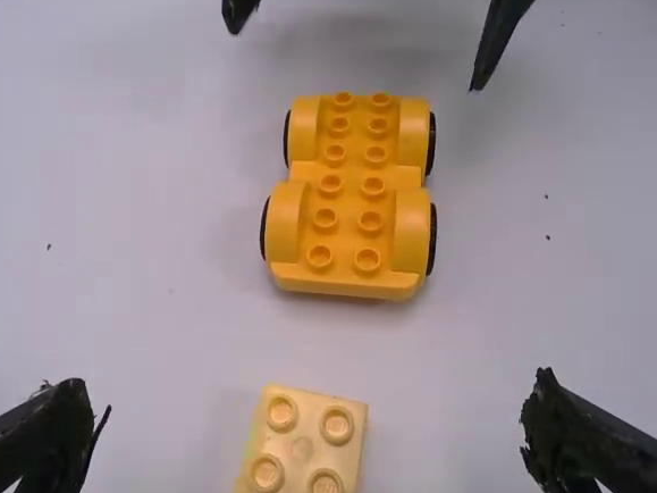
the brick from gripper fingertips ... 4 cm
